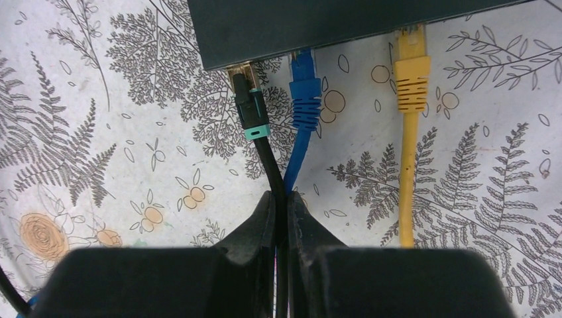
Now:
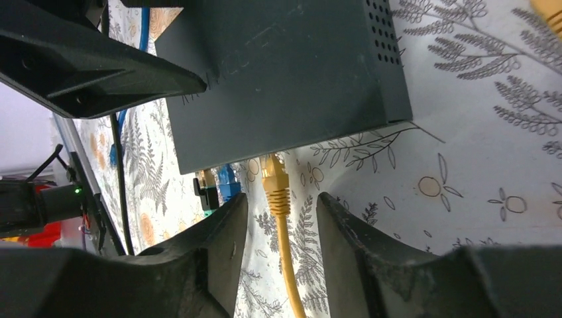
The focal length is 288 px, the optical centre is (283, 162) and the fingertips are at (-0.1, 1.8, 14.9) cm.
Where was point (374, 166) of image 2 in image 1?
[533, 83]
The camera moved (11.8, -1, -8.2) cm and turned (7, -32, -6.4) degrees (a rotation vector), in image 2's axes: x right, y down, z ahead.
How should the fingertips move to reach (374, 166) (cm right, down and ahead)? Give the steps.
Match in image 1: (533, 83)
Lens distortion: small
With the camera's turn undone = (533, 83) rotated by (-7, 32, 6.4) degrees = (1210, 117)
Parallax in x = 1210 - 374 = 836 px
Pixels from centre = 1210 - 283 = 927 px
Depth = (focal length * move right - pixels from centre * move ahead) / parallax = (288 * 11.8 - 927 * (-8.2)) / 836 = (3398.4 - (-7601.4)) / 836 = 10999.8 / 836 = 13.2 cm
Right of the camera = (x - centre x) * depth / focal length = (374 - 283) * 13.2 / 288 = 4.2 cm
Down from the camera = (y - centre y) * depth / focal length = (166 - 162) * 13.2 / 288 = 0.2 cm
From the fingertips = (right, down, depth) - fingertips = (4.2, 0.2, 13.2) - (-0.1, 1.8, 14.9) = (4.3, -1.6, -1.7) cm
Would closing now pinch that exact spot? no
